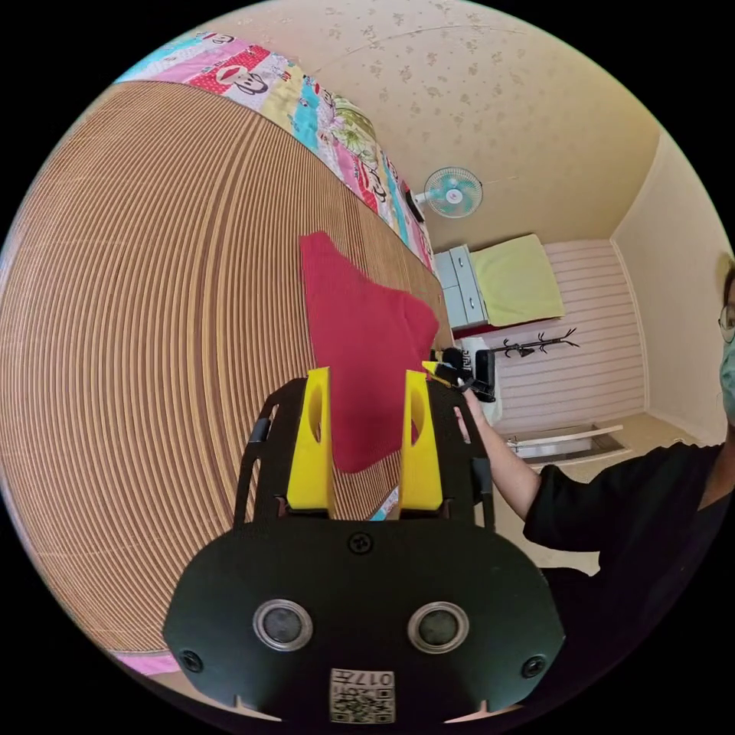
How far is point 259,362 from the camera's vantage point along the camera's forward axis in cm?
24.5

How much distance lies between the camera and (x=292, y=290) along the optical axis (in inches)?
11.98

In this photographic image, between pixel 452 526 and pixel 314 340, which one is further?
pixel 314 340

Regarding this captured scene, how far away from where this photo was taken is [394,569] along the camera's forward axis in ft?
0.133

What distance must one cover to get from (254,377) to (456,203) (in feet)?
5.045

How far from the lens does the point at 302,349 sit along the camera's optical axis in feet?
1.009

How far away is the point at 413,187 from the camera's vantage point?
120.4 cm

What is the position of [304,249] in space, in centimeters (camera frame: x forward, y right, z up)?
(32.3, -11.6, 21.7)

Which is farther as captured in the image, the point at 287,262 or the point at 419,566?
the point at 287,262

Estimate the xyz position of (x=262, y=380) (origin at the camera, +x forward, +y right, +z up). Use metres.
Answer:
(0.246, -0.135, -0.006)

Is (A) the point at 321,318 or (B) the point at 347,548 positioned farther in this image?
(A) the point at 321,318

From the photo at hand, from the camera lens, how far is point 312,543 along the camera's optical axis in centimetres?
4.6

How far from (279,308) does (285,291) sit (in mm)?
32

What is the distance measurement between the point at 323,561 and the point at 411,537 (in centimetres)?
2.4

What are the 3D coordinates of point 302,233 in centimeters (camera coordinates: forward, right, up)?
(33.4, -12.7, 25.9)

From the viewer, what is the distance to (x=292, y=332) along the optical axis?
29.6 centimetres

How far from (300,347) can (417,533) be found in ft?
0.963

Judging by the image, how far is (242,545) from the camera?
4.2 centimetres

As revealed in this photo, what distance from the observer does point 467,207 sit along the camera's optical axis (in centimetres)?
107.5

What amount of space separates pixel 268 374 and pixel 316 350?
86 mm
